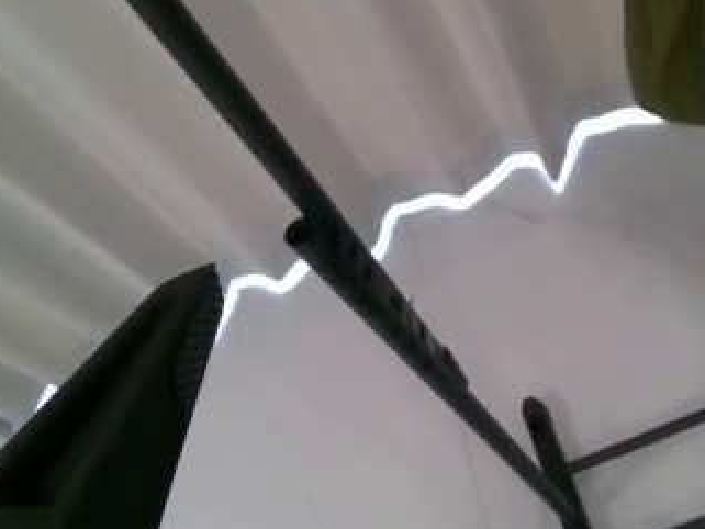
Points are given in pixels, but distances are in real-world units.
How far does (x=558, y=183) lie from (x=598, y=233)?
0.488 ft

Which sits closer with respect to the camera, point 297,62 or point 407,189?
point 297,62

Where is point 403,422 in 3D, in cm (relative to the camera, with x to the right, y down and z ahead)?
(8.9, 27.4, 120.8)

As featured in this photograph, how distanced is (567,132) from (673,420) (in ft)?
1.965

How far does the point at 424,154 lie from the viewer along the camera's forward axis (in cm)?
135.2

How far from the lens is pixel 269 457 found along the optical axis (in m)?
1.300

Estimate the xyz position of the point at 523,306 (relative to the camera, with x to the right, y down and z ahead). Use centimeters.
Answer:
(30.1, 7.4, 121.7)

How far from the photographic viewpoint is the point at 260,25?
1112 millimetres

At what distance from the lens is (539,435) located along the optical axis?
3.449ft

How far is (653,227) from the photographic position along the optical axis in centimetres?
117.9

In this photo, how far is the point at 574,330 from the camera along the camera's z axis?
1.147m

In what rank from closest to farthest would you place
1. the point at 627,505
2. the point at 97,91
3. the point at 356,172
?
the point at 627,505 → the point at 97,91 → the point at 356,172

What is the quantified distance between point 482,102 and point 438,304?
37.6cm

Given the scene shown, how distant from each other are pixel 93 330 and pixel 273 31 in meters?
0.740

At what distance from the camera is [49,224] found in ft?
4.273

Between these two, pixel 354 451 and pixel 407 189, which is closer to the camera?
pixel 354 451

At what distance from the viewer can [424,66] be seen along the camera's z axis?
1.206 meters

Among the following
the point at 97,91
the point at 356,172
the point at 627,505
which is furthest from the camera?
the point at 356,172

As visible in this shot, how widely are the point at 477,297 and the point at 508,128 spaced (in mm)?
325

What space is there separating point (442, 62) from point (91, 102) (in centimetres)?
56.0

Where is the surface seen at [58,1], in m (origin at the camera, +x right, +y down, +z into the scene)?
(-0.392, -0.354, 1.027)

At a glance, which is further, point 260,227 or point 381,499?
point 260,227

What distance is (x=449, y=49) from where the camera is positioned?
1.188m
